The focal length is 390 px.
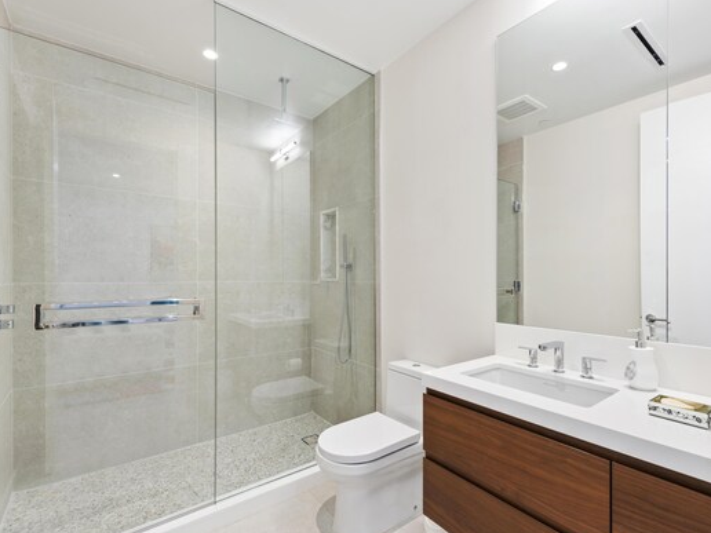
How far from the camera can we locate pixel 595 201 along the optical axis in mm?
1453

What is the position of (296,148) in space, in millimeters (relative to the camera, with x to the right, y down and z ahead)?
(-350, -732, 2425)

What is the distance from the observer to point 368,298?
2.58m

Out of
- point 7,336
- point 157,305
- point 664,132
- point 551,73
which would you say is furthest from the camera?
point 157,305

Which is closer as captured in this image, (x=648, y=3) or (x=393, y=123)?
(x=648, y=3)

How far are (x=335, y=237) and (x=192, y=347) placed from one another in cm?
118

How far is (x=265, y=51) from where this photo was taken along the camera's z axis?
7.31 ft

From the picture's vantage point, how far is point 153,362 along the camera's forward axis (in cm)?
252

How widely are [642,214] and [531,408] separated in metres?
0.84

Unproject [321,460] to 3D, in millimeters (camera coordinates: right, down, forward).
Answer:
(-138, 839, 1679)

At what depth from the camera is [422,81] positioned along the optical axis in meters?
2.18

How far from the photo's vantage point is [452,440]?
4.32 ft

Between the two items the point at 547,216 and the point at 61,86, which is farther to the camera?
the point at 61,86

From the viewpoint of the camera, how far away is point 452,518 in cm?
132

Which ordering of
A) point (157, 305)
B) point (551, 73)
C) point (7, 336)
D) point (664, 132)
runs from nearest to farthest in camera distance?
point (664, 132) < point (551, 73) < point (7, 336) < point (157, 305)

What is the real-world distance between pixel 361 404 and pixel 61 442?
167 centimetres

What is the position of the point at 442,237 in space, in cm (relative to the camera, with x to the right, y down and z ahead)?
(48, -16, 205)

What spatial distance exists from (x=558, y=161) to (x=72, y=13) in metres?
2.48

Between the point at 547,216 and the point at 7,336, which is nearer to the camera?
the point at 547,216

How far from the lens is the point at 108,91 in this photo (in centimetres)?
236

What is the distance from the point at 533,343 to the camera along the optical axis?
161 centimetres

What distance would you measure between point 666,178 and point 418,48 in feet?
5.02

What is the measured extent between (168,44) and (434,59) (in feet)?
4.99
